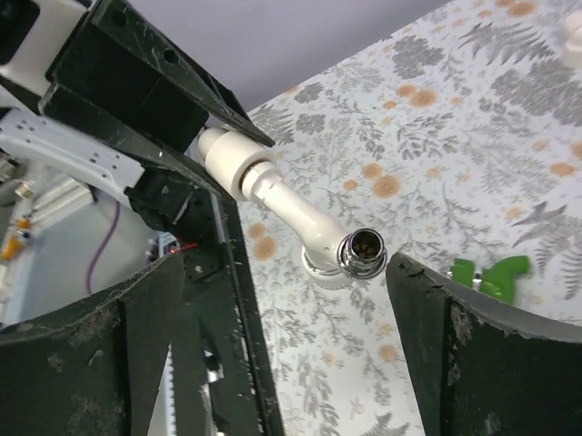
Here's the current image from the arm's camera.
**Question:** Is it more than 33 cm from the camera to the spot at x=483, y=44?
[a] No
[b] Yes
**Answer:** [b] Yes

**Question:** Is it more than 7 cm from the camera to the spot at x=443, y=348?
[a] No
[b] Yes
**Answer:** [b] Yes

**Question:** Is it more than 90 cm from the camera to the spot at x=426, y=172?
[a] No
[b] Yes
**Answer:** [a] No

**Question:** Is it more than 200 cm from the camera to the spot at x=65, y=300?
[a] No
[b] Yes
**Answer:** [a] No

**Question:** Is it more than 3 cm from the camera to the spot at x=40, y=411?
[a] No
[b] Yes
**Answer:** [b] Yes

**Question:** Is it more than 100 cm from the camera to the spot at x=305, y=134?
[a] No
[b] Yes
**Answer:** [a] No

